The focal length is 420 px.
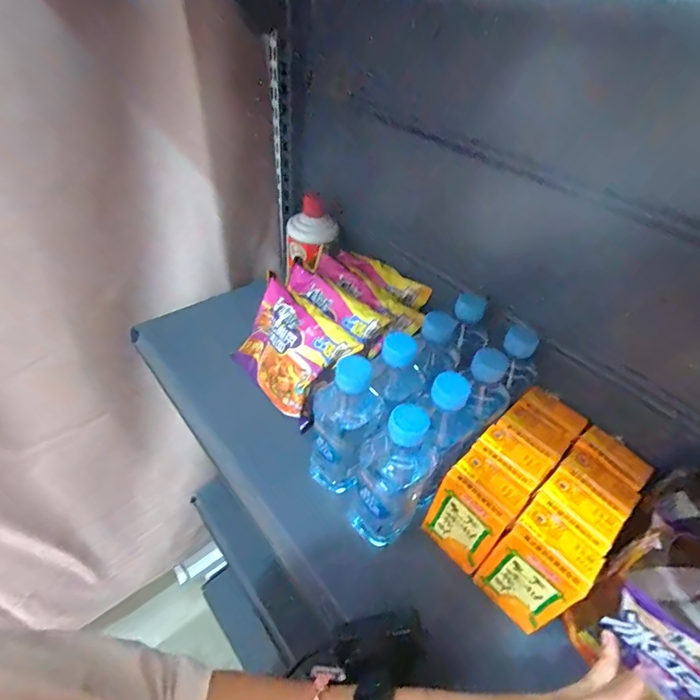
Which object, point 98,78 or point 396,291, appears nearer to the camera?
point 98,78

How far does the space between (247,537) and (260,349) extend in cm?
68.2

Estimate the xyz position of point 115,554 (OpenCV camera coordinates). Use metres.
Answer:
(-0.576, 0.503, 1.022)

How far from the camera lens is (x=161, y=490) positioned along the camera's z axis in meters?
1.020

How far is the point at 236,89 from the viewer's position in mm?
549

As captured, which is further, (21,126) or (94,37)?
(21,126)

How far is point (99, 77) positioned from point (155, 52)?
0.263 ft

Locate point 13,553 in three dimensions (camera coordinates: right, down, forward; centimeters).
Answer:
(-63.2, 38.2, 78.2)

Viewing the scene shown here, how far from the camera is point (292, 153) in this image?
674 millimetres

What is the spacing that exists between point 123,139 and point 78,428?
503 mm

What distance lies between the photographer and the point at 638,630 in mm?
303

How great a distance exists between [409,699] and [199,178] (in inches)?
25.09

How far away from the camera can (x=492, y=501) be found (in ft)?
1.177

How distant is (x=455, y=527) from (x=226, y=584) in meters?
1.247

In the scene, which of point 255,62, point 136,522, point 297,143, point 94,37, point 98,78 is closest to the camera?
point 94,37

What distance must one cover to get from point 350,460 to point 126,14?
0.439 metres

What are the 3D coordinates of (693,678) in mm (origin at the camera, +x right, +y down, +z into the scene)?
(236, 226, 286)

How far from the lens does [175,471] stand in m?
1.020

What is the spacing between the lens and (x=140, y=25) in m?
0.368

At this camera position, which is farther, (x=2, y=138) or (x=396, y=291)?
(x=396, y=291)

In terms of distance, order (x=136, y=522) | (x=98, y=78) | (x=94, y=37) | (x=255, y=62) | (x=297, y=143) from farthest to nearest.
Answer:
(x=136, y=522) > (x=297, y=143) > (x=255, y=62) > (x=98, y=78) > (x=94, y=37)

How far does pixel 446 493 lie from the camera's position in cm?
39.6

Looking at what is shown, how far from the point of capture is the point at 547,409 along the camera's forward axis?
45.1 centimetres
